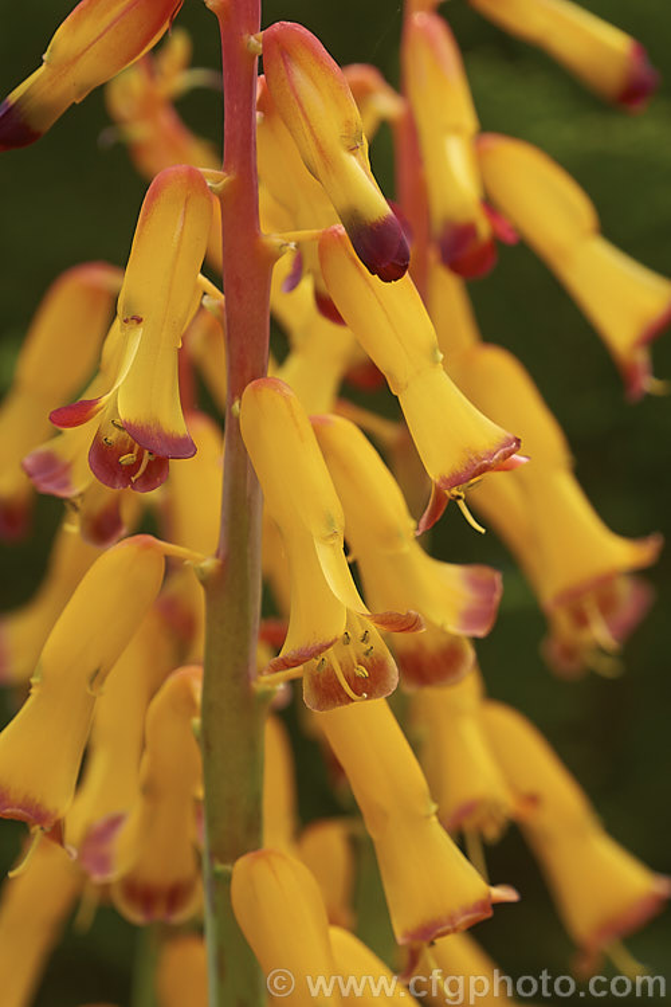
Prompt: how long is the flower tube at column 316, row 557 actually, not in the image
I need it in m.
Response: 0.031 m

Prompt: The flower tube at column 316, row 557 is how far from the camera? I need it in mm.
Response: 202 mm

